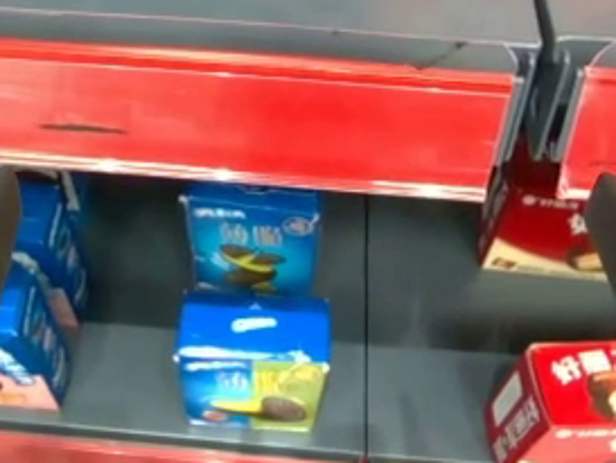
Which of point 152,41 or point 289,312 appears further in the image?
point 289,312

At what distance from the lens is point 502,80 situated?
0.210 m

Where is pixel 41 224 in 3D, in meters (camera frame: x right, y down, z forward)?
(-0.194, -0.005, 0.522)

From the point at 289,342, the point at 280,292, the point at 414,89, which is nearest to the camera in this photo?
the point at 414,89

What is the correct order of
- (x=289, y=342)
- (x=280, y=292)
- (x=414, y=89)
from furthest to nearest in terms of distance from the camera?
(x=280, y=292) > (x=289, y=342) > (x=414, y=89)

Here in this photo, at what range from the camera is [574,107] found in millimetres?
215

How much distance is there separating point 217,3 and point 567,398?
37.9cm

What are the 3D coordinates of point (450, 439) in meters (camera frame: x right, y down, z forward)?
(0.109, 0.161, 0.584)

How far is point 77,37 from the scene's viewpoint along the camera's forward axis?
21.0 centimetres

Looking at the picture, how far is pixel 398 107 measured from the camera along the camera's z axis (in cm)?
21.4

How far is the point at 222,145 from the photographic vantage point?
8.82 inches

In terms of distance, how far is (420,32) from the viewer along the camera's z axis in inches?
8.22

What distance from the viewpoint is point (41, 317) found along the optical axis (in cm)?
51.2

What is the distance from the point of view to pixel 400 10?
0.705ft

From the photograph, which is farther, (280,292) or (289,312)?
(280,292)

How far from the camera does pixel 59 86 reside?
0.699ft

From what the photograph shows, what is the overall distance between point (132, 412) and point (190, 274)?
12.7 cm

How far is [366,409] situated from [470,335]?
110 millimetres

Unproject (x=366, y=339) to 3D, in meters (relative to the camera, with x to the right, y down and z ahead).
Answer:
(0.047, 0.090, 0.621)

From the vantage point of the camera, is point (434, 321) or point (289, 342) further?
point (434, 321)

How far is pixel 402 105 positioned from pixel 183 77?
63 millimetres

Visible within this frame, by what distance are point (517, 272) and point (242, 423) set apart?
27.6cm

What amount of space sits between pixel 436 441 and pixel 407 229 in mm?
189
